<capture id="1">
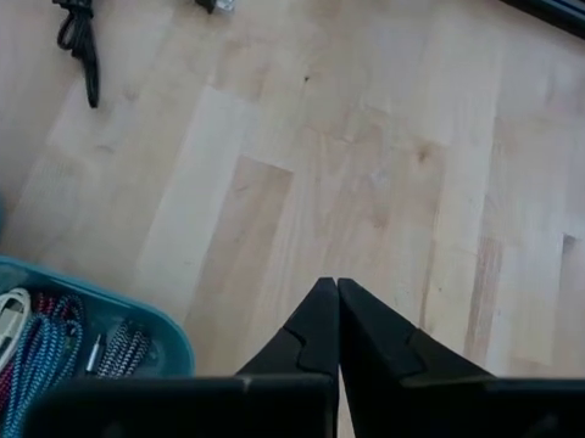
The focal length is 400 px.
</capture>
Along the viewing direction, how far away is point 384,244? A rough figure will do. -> 345 mm
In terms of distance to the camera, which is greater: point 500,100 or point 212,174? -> point 500,100
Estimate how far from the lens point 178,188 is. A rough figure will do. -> 314 mm
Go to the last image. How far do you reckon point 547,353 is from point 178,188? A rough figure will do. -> 362 mm
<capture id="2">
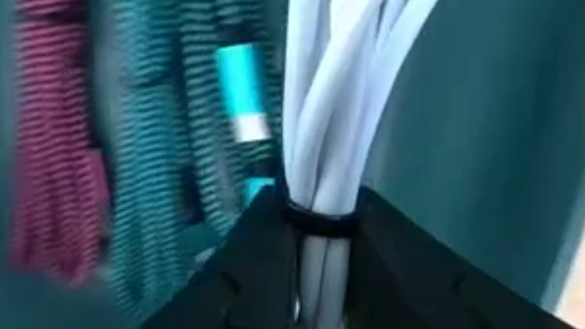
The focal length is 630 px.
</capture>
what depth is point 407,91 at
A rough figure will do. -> 159 mm
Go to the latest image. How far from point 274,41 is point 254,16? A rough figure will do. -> 8 mm
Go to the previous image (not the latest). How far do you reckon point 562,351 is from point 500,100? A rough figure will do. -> 258 mm
